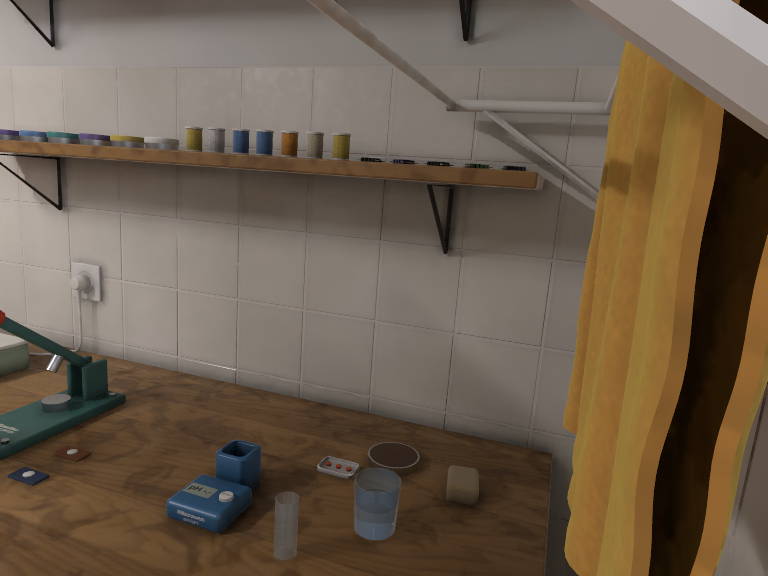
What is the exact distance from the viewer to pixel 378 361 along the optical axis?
39.73 inches

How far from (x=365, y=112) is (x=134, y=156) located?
1.328ft

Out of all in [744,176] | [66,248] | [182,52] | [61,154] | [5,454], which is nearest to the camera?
[744,176]

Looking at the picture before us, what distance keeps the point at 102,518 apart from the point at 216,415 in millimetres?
313

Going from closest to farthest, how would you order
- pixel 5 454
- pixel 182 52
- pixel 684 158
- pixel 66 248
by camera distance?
1. pixel 684 158
2. pixel 5 454
3. pixel 182 52
4. pixel 66 248

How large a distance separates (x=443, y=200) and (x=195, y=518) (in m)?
0.614

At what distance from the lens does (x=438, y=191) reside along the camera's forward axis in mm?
919

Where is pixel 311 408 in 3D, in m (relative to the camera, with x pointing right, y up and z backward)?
(-0.142, -0.236, -1.031)

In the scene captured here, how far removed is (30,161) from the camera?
121.9 centimetres

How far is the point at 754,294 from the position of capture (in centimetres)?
11.9

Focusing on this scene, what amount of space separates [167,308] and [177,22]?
0.584m

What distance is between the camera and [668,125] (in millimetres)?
150

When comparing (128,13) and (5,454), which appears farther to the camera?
(128,13)

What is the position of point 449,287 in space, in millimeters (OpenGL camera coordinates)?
(117, 1, -940)

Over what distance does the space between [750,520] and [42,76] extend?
143.9cm

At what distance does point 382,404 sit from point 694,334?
2.904 ft

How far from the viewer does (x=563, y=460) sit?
3.026ft

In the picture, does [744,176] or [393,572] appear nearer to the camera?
[744,176]

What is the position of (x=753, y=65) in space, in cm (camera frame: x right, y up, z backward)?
(4.5, 2.7, -6.4)

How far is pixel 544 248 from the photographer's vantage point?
2.874ft

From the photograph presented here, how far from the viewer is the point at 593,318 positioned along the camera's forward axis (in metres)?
0.289

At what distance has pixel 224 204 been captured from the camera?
1.066 m

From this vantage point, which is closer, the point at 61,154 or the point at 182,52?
the point at 61,154
